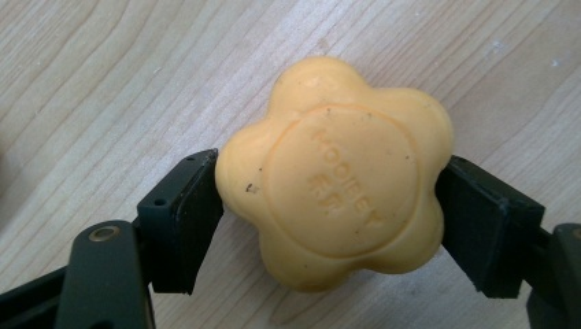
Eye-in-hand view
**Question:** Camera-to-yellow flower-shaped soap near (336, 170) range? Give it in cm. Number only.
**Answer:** 6.0

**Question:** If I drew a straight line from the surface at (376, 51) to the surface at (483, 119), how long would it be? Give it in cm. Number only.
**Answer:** 4.3

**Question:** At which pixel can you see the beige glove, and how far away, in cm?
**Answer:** Not in the image.

